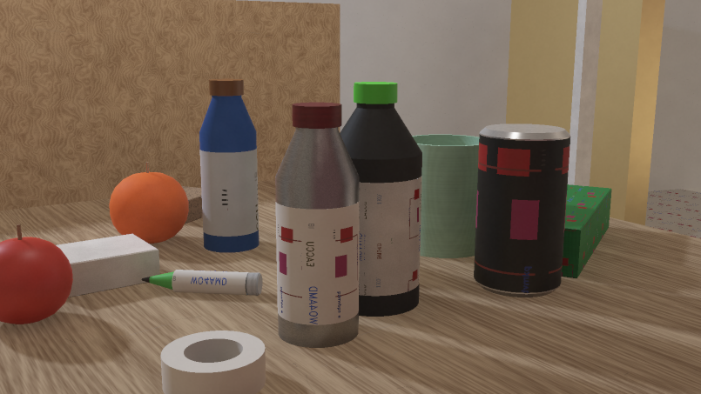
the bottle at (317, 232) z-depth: 17.3 inches
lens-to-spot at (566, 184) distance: 21.3 inches
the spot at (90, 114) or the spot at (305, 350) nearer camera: the spot at (305, 350)
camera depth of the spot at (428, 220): 25.2 inches
